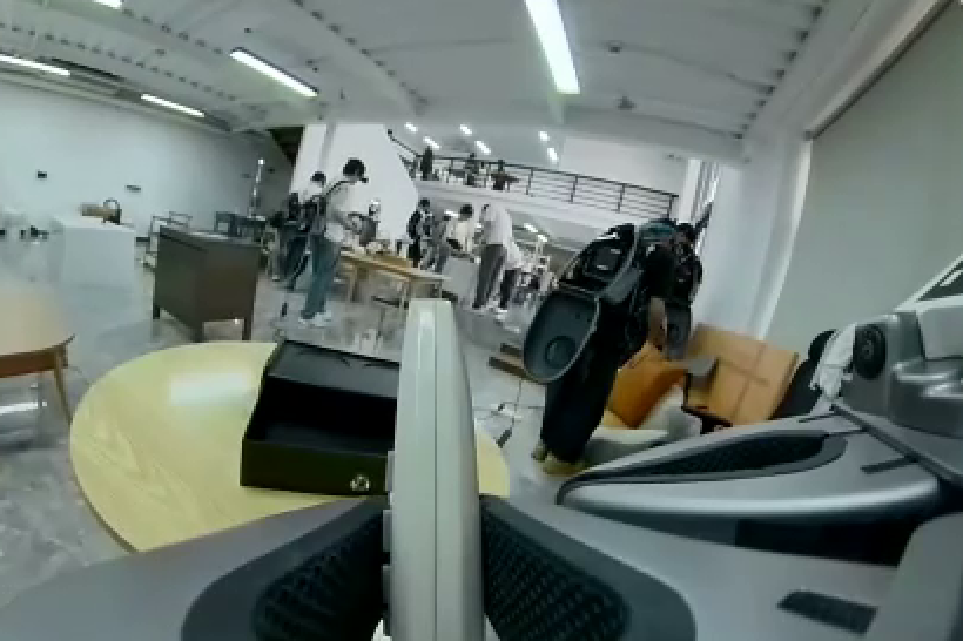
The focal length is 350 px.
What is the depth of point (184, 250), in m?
2.260
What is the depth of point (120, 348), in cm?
201.4
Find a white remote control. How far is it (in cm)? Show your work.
Position in the image: (435, 473)
Edges: (389, 502), (479, 500)
Apparent size = √((479 - 389)² + (502 - 500)²) = 90 px
Physical size ≈ 2.5 cm
Depth = focal length · physical size / apparent size = 350 · 2.5 / 90 = 9.7 cm
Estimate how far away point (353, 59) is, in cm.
342.4
